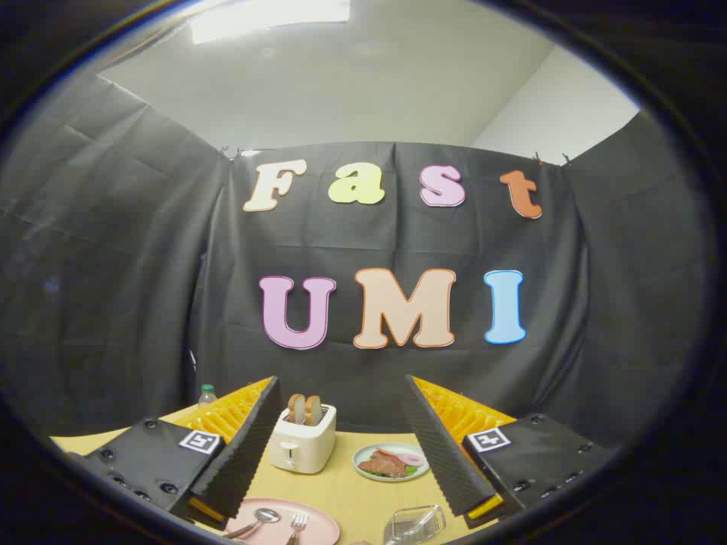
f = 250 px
Question: is the small bottle near [207, 394] behind the surface at [139, 287] depth-wise
Write 1 for yes and 0 for no.
Answer: 0

Question: If I'm looking through this camera, how far away is the white toaster near [304, 445]? Reply in plain English.
Answer: The white toaster near [304, 445] has a depth from the camera of 0.388 m.

Question: Report the depth value at the surface at [164, 312]. Reply in plain English.
Answer: Measured from the camera, the surface at [164, 312] is 0.735 m away.

Question: What is the depth value of the surface at [209, 228]? Reply in plain English.
Answer: The camera is separated from the surface at [209, 228] by 0.998 m.

Question: Quick one: depth of the surface at [289, 206]? Reply in plain English.
Answer: Seen from the camera, the surface at [289, 206] lies at a depth of 1.033 m.

Question: how far apart the small bottle near [207, 394] and the surface at [284, 132]
Reply in plain English.
Answer: Measured point to point, the small bottle near [207, 394] and the surface at [284, 132] are 2.710 m apart.

Question: Does the gap between the lens and the surface at [284, 132] exceed 4 m? Write 1 for yes and 0 for no.
Answer: 0

Question: Checking: how far is the surface at [157, 176] from my camera right now? Reply in plain English.
Answer: The surface at [157, 176] sits 0.722 m from the camera.

